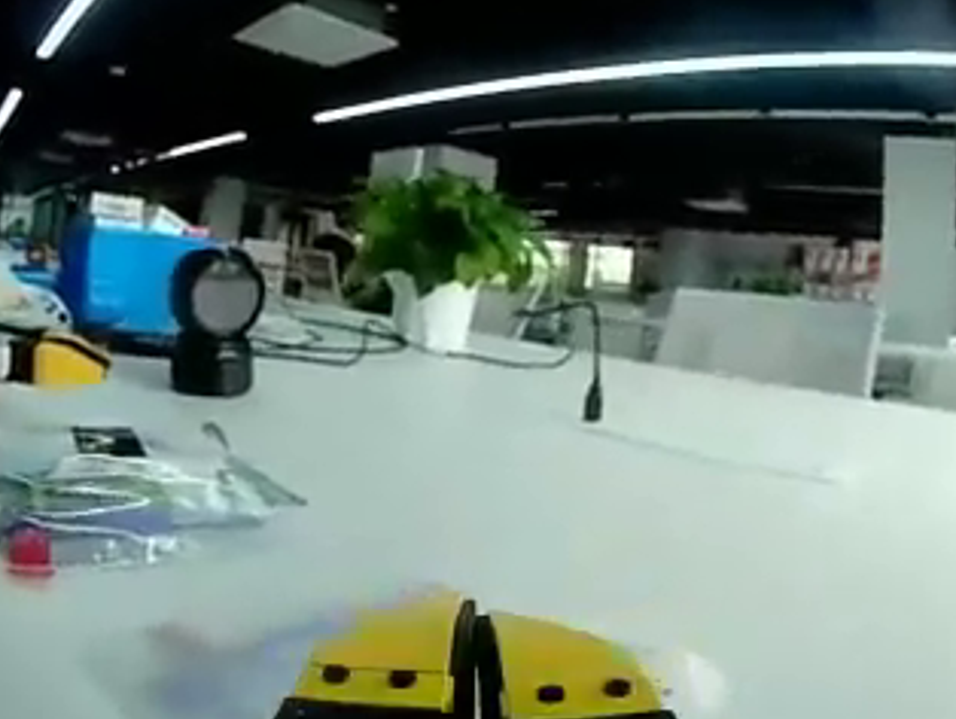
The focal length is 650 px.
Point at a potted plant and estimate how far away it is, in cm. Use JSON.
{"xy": [442, 236], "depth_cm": 104.6}
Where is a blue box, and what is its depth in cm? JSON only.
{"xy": [117, 266], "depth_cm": 76.7}
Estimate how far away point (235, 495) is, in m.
0.294
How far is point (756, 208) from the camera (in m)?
5.162
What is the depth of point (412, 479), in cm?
39.0
